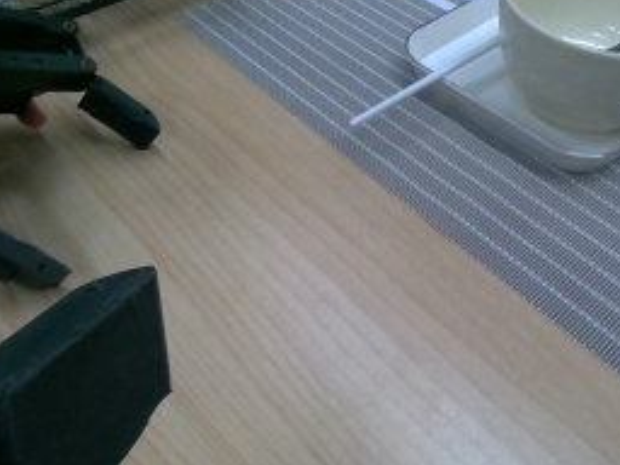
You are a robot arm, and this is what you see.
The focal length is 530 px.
**Give me the range from the camera to the white square plate located at (468, 66). Reply in plain English.**
33.0 centimetres.

**How far is point (538, 284) from where the picture was taken? Reply in plain English.**
Its depth is about 22.7 centimetres.

**What depth does the camera see point (129, 64) at? Reply in plain English.**
Somewhere near 36.9 centimetres.

